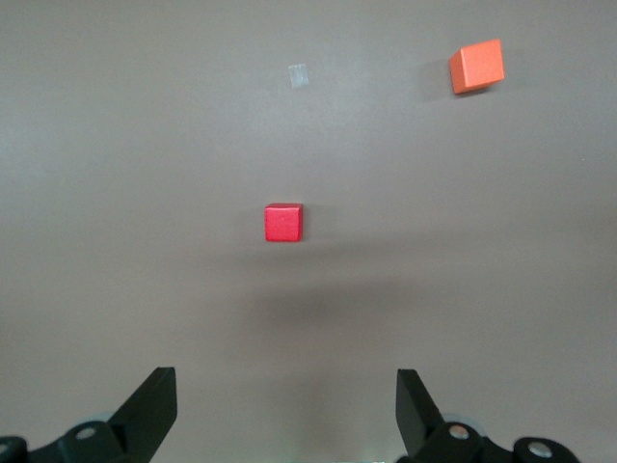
Operator: How broad is the red block, in cm? Number only.
Robot: 5.2
Operator: Straight-line distance, the orange-red cube seen at (476, 67) to the red block seen at (283, 222), in cm? Number only.
Robot: 32.0
